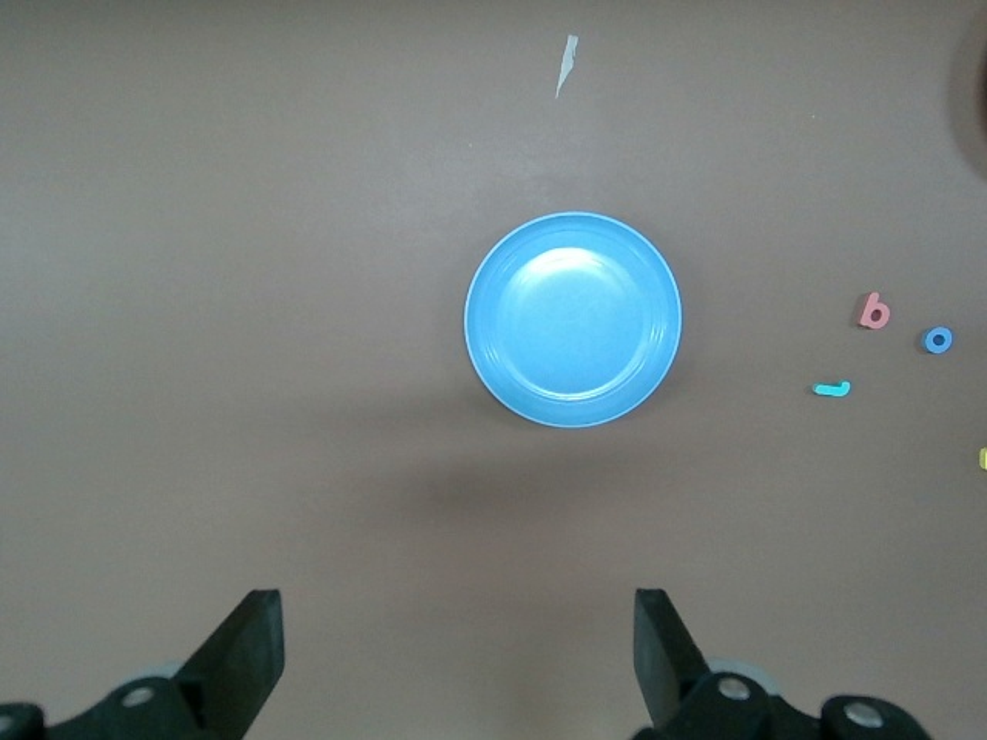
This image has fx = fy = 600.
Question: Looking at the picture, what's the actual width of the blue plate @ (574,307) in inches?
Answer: 7.7 in or so.

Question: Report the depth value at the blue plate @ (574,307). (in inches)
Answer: Depth: 22.0 in.

